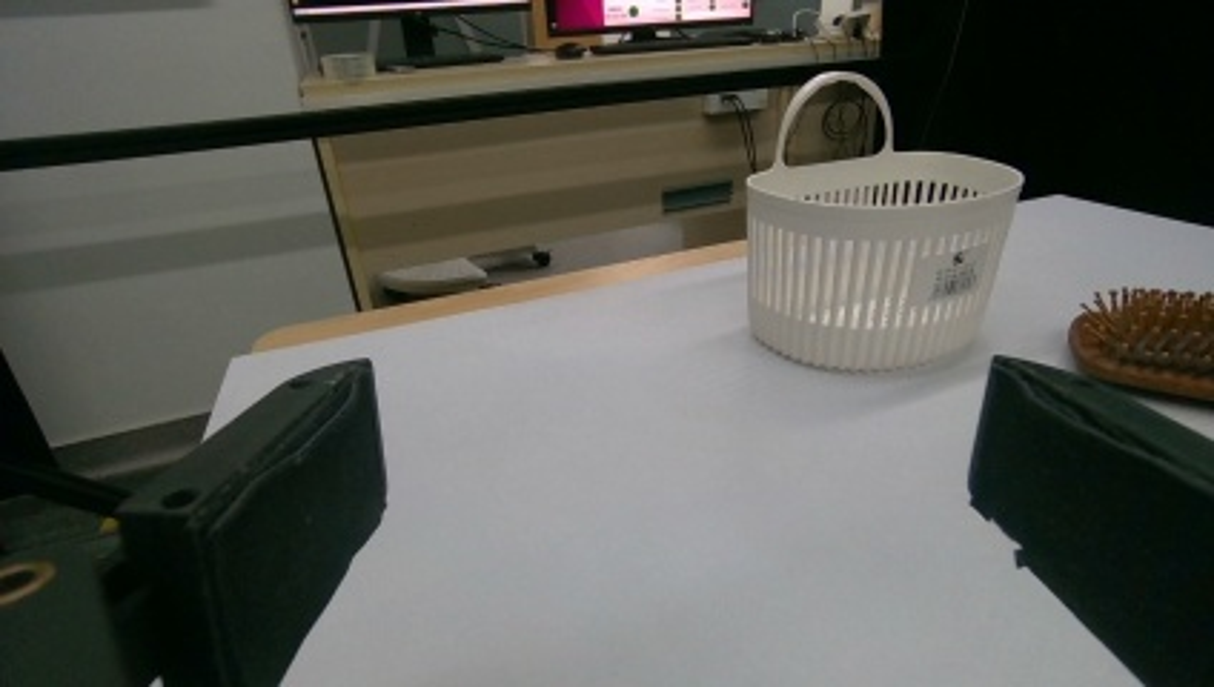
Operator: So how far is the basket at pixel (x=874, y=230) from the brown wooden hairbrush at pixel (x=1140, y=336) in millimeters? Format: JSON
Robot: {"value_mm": 166}
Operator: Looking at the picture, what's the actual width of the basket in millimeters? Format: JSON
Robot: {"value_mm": 154}
